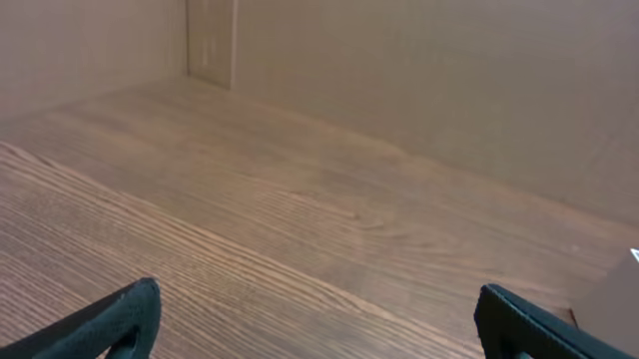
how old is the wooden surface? i can't tell its age from a photo.
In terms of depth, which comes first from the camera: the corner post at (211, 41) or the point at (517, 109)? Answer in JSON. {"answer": "point at (517, 109)"}
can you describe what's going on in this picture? it's a close view of a mostly empty brown surface with wood grain, with plain greyish-brown panels standing behind it. two dark gripper fingers poke in from the bottom corners, and part of a grey object shows at the right edge.
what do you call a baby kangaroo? a joey
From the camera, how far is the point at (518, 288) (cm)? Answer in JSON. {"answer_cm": 36.1}
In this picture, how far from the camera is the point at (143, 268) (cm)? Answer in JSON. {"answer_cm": 28.4}
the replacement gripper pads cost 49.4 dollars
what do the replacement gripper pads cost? they cost 49.4 dollars.
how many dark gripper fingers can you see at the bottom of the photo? there are two of them, one on each side.
